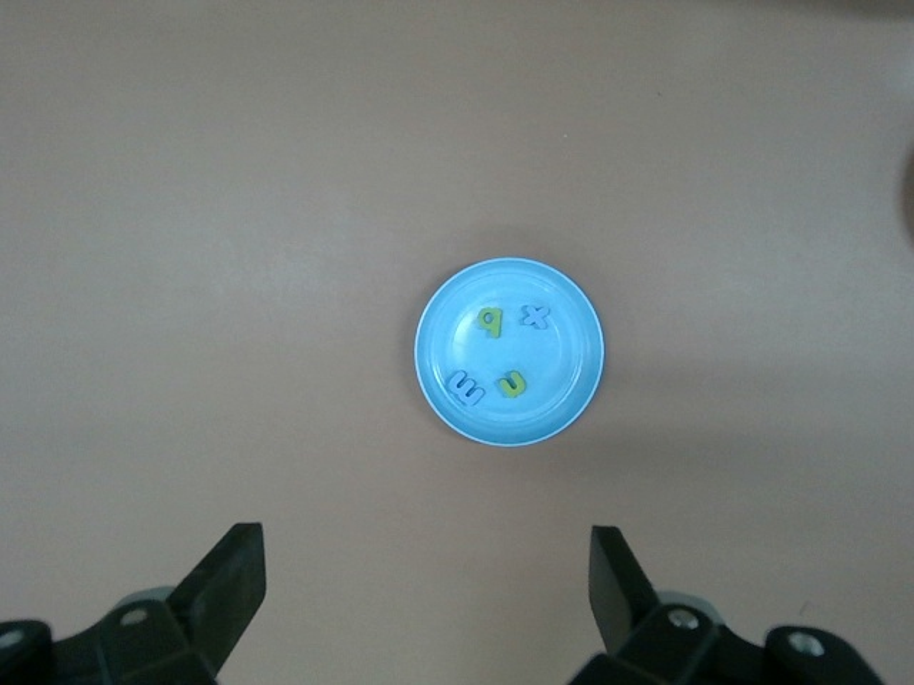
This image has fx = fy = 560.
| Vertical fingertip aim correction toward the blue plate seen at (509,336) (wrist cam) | up |
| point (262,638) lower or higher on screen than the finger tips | lower |
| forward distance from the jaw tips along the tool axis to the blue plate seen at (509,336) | 444 mm |
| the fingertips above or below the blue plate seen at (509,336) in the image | below |
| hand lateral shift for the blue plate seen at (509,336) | right: 61 mm |
